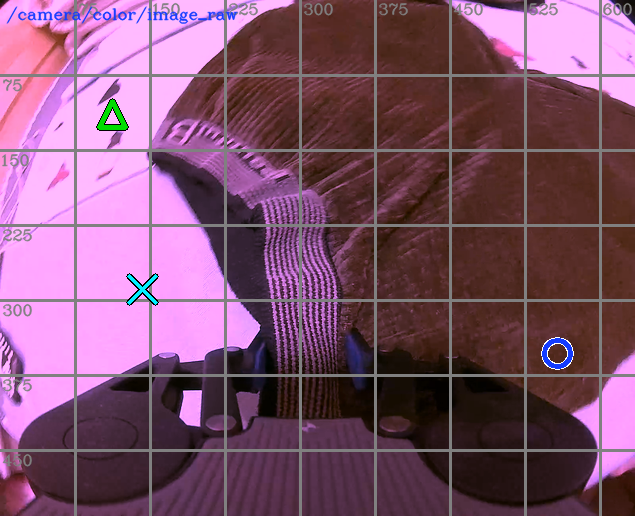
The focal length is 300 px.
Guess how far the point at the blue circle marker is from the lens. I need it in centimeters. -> Roughly 13.3cm
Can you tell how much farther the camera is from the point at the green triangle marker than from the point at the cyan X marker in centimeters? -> Roughly 9.4cm
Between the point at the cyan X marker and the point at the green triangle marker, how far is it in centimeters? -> Roughly 28.4cm
